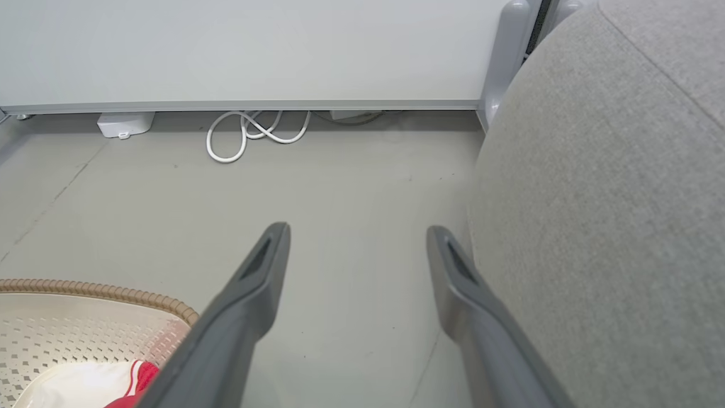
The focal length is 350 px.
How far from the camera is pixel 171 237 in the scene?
1.705 feet

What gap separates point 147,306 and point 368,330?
24.3 cm

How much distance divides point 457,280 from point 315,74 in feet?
1.877

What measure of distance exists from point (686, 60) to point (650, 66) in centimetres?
1.5

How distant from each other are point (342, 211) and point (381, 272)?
126 millimetres

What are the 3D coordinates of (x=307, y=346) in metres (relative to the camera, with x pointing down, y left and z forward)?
(0.171, 0.066, 0.408)

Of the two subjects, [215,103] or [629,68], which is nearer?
[629,68]

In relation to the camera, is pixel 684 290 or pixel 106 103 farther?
pixel 106 103

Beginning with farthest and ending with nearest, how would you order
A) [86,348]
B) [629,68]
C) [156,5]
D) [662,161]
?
[156,5] → [86,348] → [629,68] → [662,161]

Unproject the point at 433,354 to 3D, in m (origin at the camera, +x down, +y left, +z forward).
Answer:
(0.177, -0.083, 0.399)

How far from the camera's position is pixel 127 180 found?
605mm

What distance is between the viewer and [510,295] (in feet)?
0.795

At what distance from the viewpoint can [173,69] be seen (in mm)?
589

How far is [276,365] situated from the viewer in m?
0.393

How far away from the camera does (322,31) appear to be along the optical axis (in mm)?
539

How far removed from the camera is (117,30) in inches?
21.29

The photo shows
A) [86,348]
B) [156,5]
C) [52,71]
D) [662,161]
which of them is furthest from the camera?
[52,71]

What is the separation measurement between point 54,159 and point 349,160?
572 mm

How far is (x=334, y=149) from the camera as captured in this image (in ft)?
2.149

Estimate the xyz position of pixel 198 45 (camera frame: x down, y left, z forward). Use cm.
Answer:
(-25.5, 26.5, 55.8)

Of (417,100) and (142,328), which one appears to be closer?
(142,328)

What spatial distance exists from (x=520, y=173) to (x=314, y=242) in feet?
1.085

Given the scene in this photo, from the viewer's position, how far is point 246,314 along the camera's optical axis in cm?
7.4
